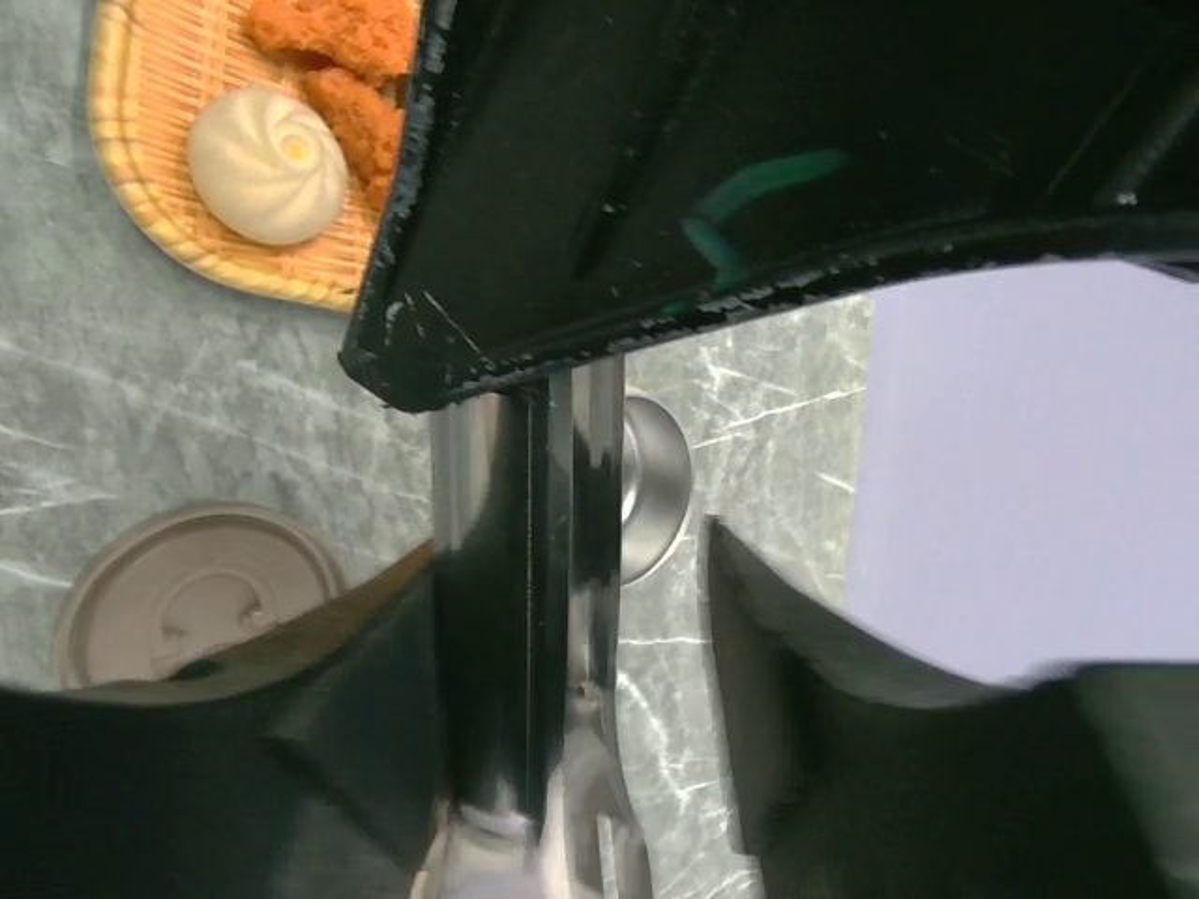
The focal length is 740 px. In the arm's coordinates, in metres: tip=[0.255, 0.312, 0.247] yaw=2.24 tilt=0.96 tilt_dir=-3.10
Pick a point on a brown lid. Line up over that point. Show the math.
Brown lid: at (201, 579)
Going straight down, the gripper lands at: (265, 423)
Error right in the picture ≈ -0.032 m
Error up in the picture ≈ -0.065 m
Picture right, in the arm's axes = (cos(yaw), sin(yaw)) = (cos(2.24), sin(2.24)) = (-0.620, 0.784)
Picture up, in the arm's axes = (-sin(yaw), cos(yaw)) = (-0.784, -0.620)
Move = error right × picture right + error up × picture up = -0.032 × (-0.620, 0.784) + (-0.065) × (-0.784, -0.620) = (0.071, 0.015) m
Goal = tip + move = (0.255, 0.312) + (0.071, 0.015) = (0.326, 0.327) m
Length of the move = √(0.071² + 0.015²) = 0.073 m
Lined up already (within 0.02 m)? 0.073 ≥ 0.02, so no
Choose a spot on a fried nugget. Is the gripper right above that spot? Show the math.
Fried nugget: at (368, 36)
Going straight down, the gripper lands at: (265, 423)
Error right in the picture ≈ 0.038 m
Error up in the picture ≈ 0.160 m
Picture right, in the arm's axes = (cos(yaw), sin(yaw)) = (cos(2.24), sin(2.24)) = (-0.620, 0.784)
Picture up, in the arm's axes = (-sin(yaw), cos(yaw)) = (-0.784, -0.620)
Move = error right × picture right + error up × picture up = 0.038 × (-0.620, 0.784) + 0.160 × (-0.784, -0.620) = (-0.149, -0.069) m
Goal = tip + move = (0.255, 0.312) + (-0.149, -0.069) = (0.106, 0.243) m
Length of the move = √((-0.149)² + (-0.069)²) = 0.164 m
Lined up (within 0.02 m)? 0.164 ≥ 0.02, so no
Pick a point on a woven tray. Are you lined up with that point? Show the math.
Woven tray: at (163, 55)
Going straight down, the gripper lands at: (265, 423)
Error right in the picture ≈ -0.032 m
Error up in the picture ≈ 0.144 m
Picture right, in the arm's axes = (cos(yaw), sin(yaw)) = (cos(2.24), sin(2.24)) = (-0.620, 0.784)
Picture up, in the arm's axes = (-sin(yaw), cos(yaw)) = (-0.784, -0.620)
Move = error right × picture right + error up × picture up = -0.032 × (-0.620, 0.784) + 0.144 × (-0.784, -0.620) = (-0.093, -0.114) m
Goal = tip + move = (0.255, 0.312) + (-0.093, -0.114) = (0.162, 0.198) m
Length of the move = √((-0.093)² + (-0.114)²) = 0.147 m
Lined up (within 0.02 m)? 0.147 ≥ 0.02, so no
